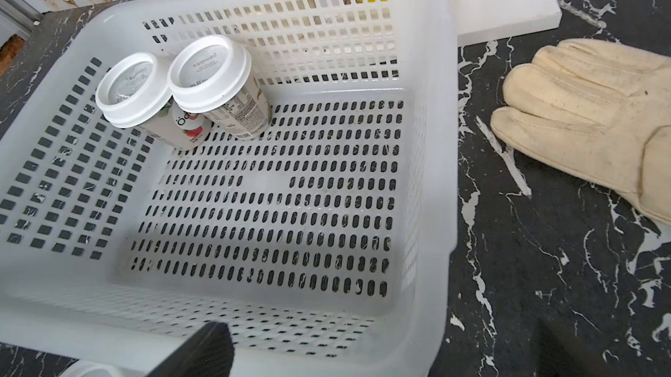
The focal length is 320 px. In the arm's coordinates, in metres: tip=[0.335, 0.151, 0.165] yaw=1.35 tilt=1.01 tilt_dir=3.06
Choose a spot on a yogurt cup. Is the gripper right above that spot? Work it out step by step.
Yogurt cup: at (210, 77)
Going straight down, the gripper lands at: (408, 343)
Error right in the image: about -0.158 m
Error up in the image: about 0.177 m
Image right, in the arm's axes = (cos(yaw), sin(yaw)) = (cos(1.35), sin(1.35)) = (0.219, 0.976)
Image up, in the arm's axes = (-sin(yaw), cos(yaw)) = (-0.976, 0.219)
Move = error right * image right + error up * image up = -0.158 * (0.219, 0.976) + 0.177 * (-0.976, 0.219) = (-0.207, -0.115) m
Goal = tip + move = (0.335, 0.151) + (-0.207, -0.115) = (0.128, 0.036) m
Length of the move = sqrt((-0.207)^2 + (-0.115)^2) = 0.237 m
Lined up (within 0.02 m)? 0.237 >= 0.02, so no
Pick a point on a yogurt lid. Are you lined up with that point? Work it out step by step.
Yogurt lid: at (133, 91)
Going straight down, the gripper lands at: (408, 343)
Error right in the image: about -0.250 m
Error up in the image: about 0.188 m
Image right, in the arm's axes = (cos(yaw), sin(yaw)) = (cos(1.35), sin(1.35)) = (0.219, 0.976)
Image up, in the arm's axes = (-sin(yaw), cos(yaw)) = (-0.976, 0.219)
Move = error right * image right + error up * image up = -0.250 * (0.219, 0.976) + 0.188 * (-0.976, 0.219) = (-0.238, -0.203) m
Goal = tip + move = (0.335, 0.151) + (-0.238, -0.203) = (0.097, -0.052) m
Length of the move = sqrt((-0.238)^2 + (-0.203)^2) = 0.313 m
Lined up (within 0.02 m)? 0.313 >= 0.02, so no
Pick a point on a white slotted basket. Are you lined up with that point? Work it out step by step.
White slotted basket: at (111, 240)
Going straight down, the gripper lands at: (408, 343)
Error right in the image: about -0.292 m
Error up in the image: about 0.080 m
Image right, in the arm's axes = (cos(yaw), sin(yaw)) = (cos(1.35), sin(1.35)) = (0.219, 0.976)
Image up, in the arm's axes = (-sin(yaw), cos(yaw)) = (-0.976, 0.219)
Move = error right * image right + error up * image up = -0.292 * (0.219, 0.976) + 0.080 * (-0.976, 0.219) = (-0.142, -0.267) m
Goal = tip + move = (0.335, 0.151) + (-0.142, -0.267) = (0.193, -0.116) m
Length of the move = sqrt((-0.142)^2 + (-0.267)^2) = 0.302 m
Lined up (within 0.02 m)? 0.302 >= 0.02, so no
